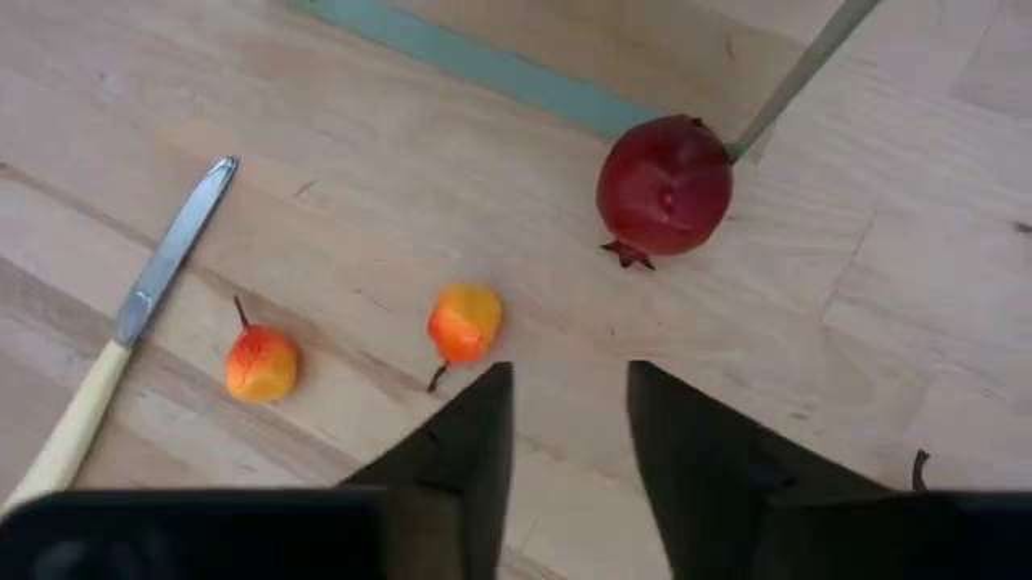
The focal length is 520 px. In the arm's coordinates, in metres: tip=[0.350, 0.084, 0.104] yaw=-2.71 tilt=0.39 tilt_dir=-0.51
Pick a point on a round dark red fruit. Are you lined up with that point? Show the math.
Round dark red fruit: at (665, 178)
Spot straight below the gripper: (605, 325)
Gap right in the image ≈ 0.022 m
Gap up in the image ≈ 0.053 m
Image right, in the arm's axes = (cos(yaw), sin(yaw)) = (cos(-2.71), sin(-2.71)) = (-0.908, -0.418)
Image up, in the arm's axes = (-sin(yaw), cos(yaw)) = (0.418, -0.908)
Move = gap right × image right + gap up × image up = 0.022 × (-0.908, -0.418) + 0.053 × (0.418, -0.908) = (0.002, -0.057) m
Goal = tip + move = (0.350, 0.084) + (0.002, -0.057) = (0.352, 0.027) m
Distance to move = √(0.002² + (-0.057)²) = 0.057 m
Lined up (within 0.02 m)? 0.057 ≥ 0.02, so no
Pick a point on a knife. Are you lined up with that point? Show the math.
Knife: at (49, 477)
Spot straight below the gripper: (605, 325)
Gap right in the image ≈ -0.271 m
Gap up in the image ≈ -0.082 m
Image right, in the arm's axes = (cos(yaw), sin(yaw)) = (cos(-2.71), sin(-2.71)) = (-0.908, -0.418)
Image up, in the arm's axes = (-sin(yaw), cos(yaw)) = (0.418, -0.908)
Move = gap right × image right + gap up × image up = -0.271 × (-0.908, -0.418) + (-0.082) × (0.418, -0.908) = (0.212, 0.188) m
Goal = tip + move = (0.350, 0.084) + (0.212, 0.188) = (0.562, 0.272) m
Distance to move = √(0.212² + 0.188²) = 0.283 m
Lined up (within 0.02 m)? 0.283 ≥ 0.02, so no
